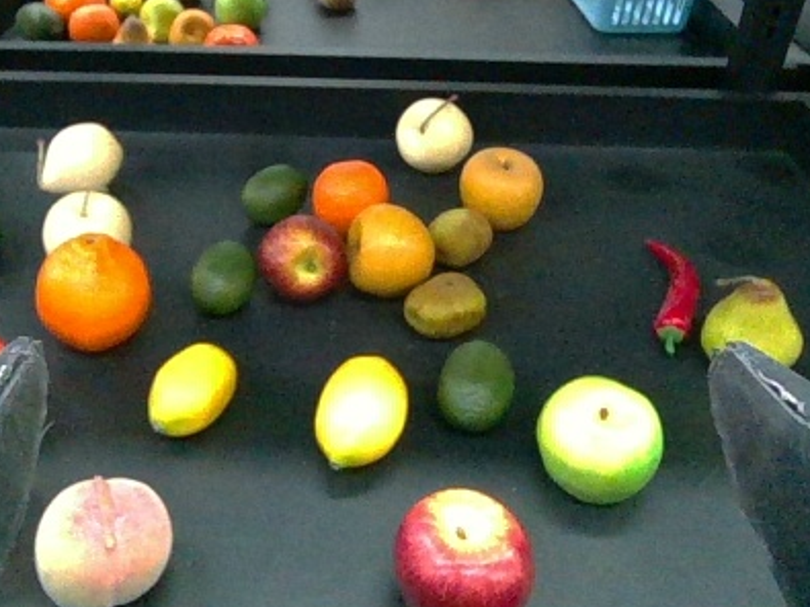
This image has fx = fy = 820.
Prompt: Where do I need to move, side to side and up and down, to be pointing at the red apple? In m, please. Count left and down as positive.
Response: [-0.082, +0.353]

